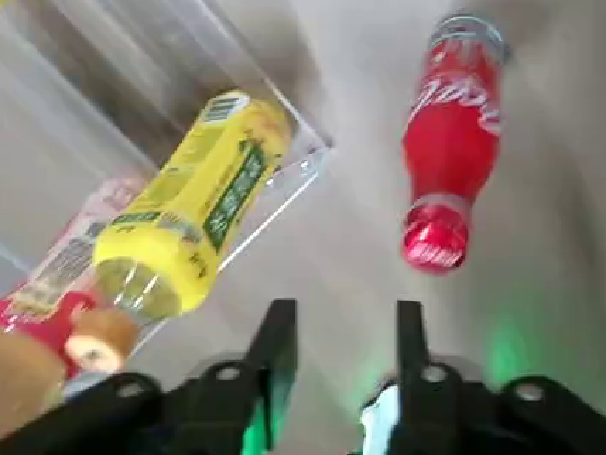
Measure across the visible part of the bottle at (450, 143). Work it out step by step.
Physical size: about 4.4 cm
Edges: (406, 133), (496, 155)
Apparent size = sqrt((496 - 406)^2 + (155 - 133)^2) = 93 px
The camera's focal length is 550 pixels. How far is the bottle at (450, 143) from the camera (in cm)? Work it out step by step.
Distance = focal length * physical size / apparent size = 550 * 4.4 / 93 = 26.0 cm
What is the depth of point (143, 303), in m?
0.29
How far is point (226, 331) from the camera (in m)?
0.64
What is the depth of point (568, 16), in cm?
34.5
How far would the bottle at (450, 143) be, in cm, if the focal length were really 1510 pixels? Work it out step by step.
Distance = focal length * physical size / apparent size = 1510 * 4.4 / 93 = 71.4 cm
